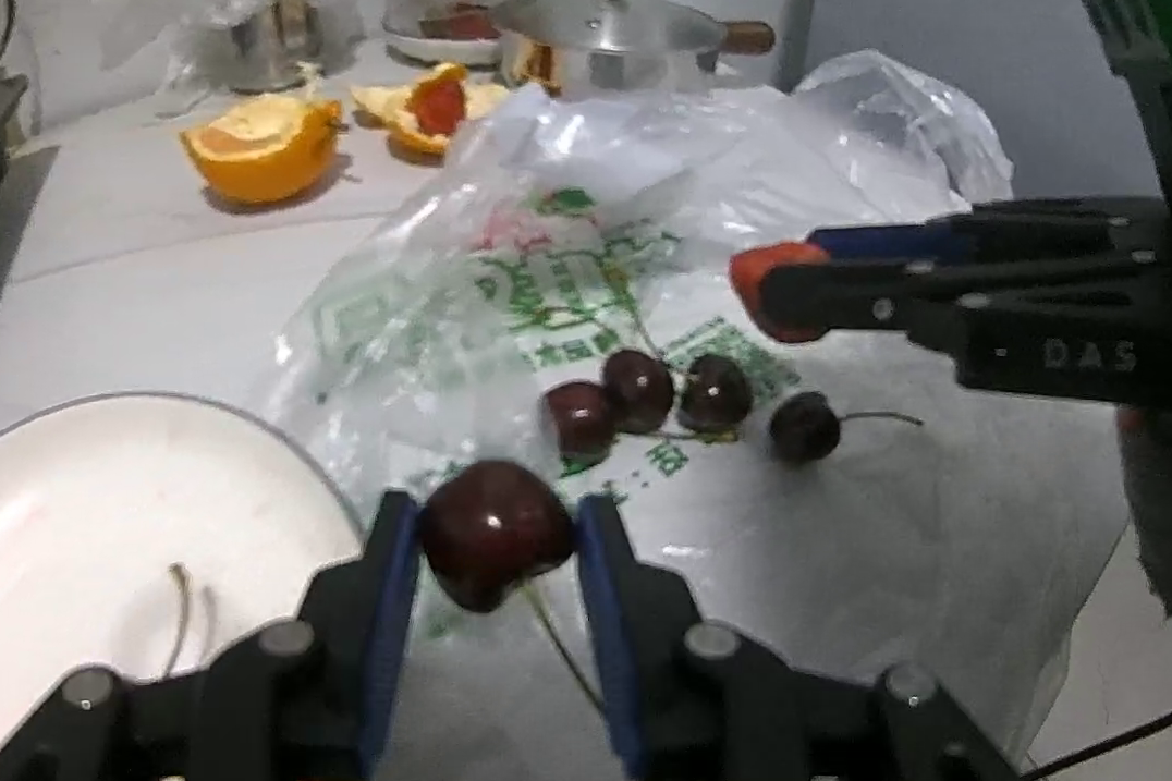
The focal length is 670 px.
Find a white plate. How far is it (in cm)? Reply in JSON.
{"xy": [63, 517], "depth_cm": 19.2}
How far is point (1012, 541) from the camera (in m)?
0.189
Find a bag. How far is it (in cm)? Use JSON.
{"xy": [553, 278], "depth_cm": 29.3}
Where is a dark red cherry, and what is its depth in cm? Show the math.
Pixel: (496, 534)
Opposite edges: (432, 571), (552, 490)
Size in the image = √((552 - 432)² + (571 - 490)²) = 145 px
Actual size ≈ 2.6 cm
Depth = focal length × actual size / size in the image = 670 × 2.6 / 145 = 12.0 cm
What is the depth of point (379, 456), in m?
0.224
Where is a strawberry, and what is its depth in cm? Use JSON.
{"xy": [752, 273], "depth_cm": 17.9}
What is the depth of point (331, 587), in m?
0.093
